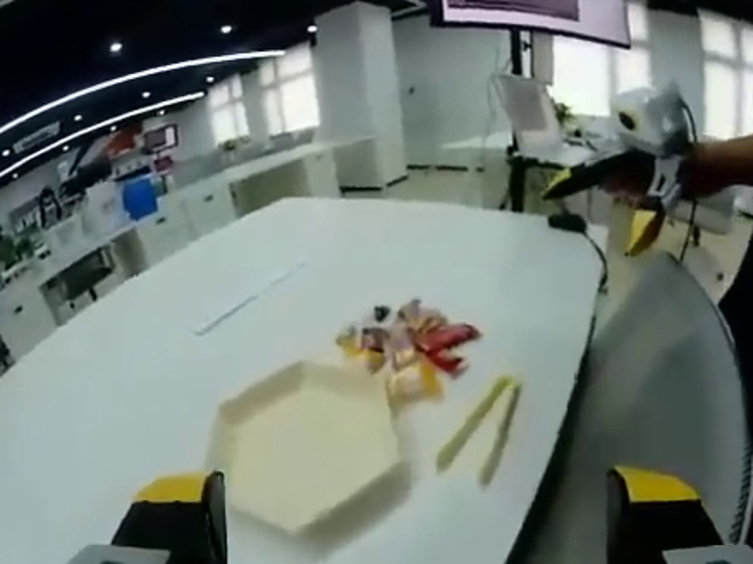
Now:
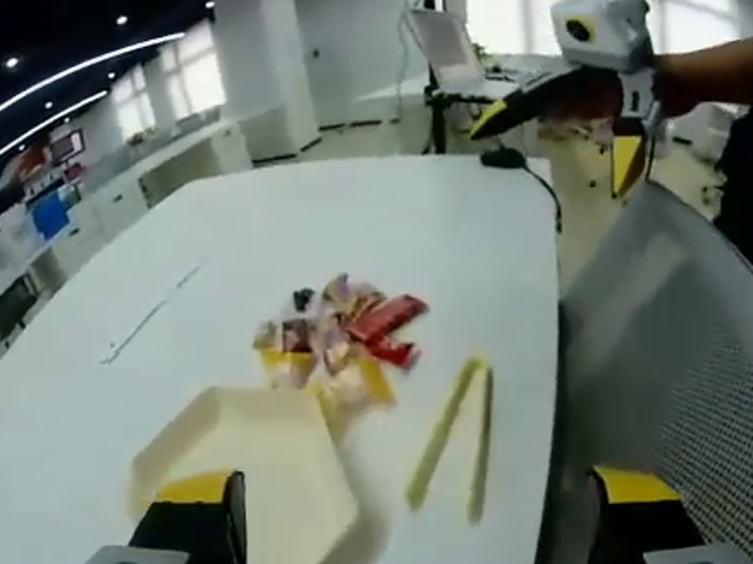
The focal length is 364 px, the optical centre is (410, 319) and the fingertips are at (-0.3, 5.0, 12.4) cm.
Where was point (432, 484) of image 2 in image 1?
[458, 456]
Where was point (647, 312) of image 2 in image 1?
[647, 368]
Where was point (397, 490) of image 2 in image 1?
[431, 457]
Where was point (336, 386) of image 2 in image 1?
[399, 379]
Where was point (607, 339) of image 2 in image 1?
[618, 386]
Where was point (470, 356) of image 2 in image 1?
[506, 374]
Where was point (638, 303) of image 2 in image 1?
[641, 360]
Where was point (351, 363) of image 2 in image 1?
[413, 365]
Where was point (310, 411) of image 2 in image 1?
[377, 392]
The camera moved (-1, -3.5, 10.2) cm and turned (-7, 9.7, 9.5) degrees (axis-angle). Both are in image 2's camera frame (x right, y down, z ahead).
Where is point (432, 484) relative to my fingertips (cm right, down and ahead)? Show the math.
Same point in image 1: (458, 456)
Lens distortion: small
Corrected for the turn = (458, 456) rotated by (7, -9.7, -9.5) degrees = (413, 402)
Parallax in y = 402 - 484 = -82 px
Pixels from centre = 402 - 319 = 83 px
Depth = (focal length · move down - pixels from centre · move ahead) / parallax = (364 · (-3.5) - 83 · 10.2) / (-82) = (-1274 - 846.6) / (-82) = -2120.6 / (-82) = 25.9 cm
Right of the camera ≈ 1.7 cm
Down from the camera ≈ 12.6 cm
Offset = (right, down, depth) - fingertips = (1.7, 12.6, 25.9) - (-0.3, 5.0, 12.4) = (2.0, 7.6, 13.5) cm
Would the fingertips close on that exact spot? no
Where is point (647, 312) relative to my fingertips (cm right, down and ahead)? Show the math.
Same point in image 1: (647, 368)
Lens distortion: large, but it has little effect on this depth
Corrected for the turn = (647, 368) rotated by (7, -9.7, -9.5) degrees = (568, 290)
Parallax in x = 568 - 647 = -79 px
Pixels from centre = 568 - 410 = 158 px
Depth = (focal length · move right - pixels from centre · move ahead) / parallax = (364 · (-1) - 158 · 10.2) / (-79) = (-364 - 1611.6) / (-79) = -1975.6 / (-79) = 25.0 cm
Right of the camera ≈ 19.2 cm
Down from the camera ≈ -0.6 cm
Offset = (right, down, depth) - fingertips = (19.2, -0.6, 25.0) - (-0.3, 5.0, 12.4) = (19.5, -5.6, 12.6) cm
Would the fingertips close on that exact spot? no
